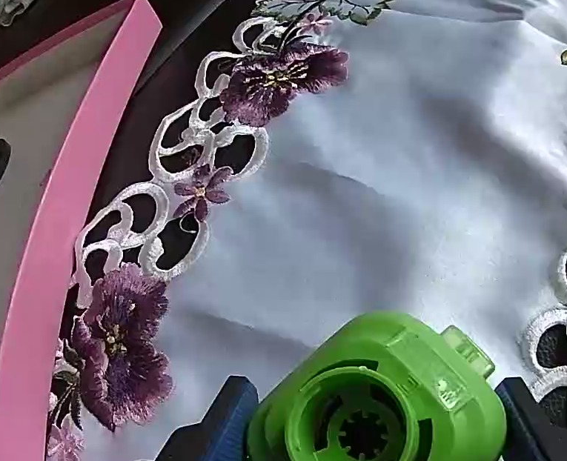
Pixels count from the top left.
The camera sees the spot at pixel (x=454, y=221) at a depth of 14 cm.
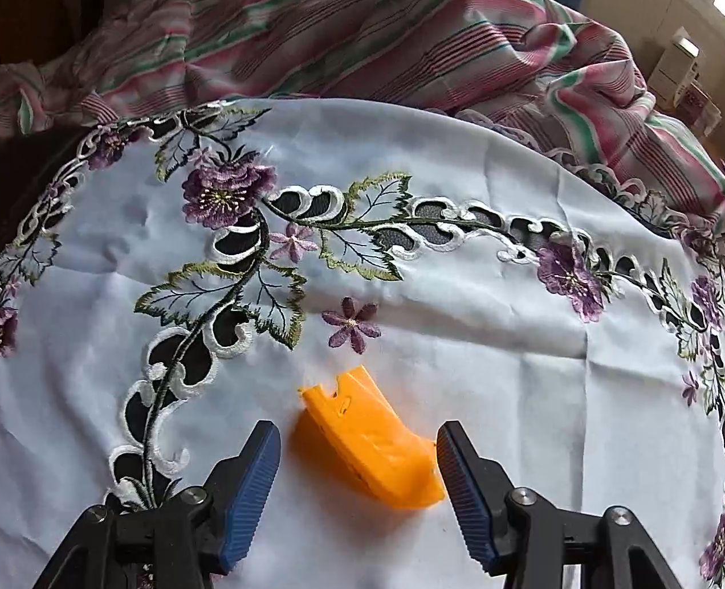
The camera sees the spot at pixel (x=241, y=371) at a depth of 16 cm.
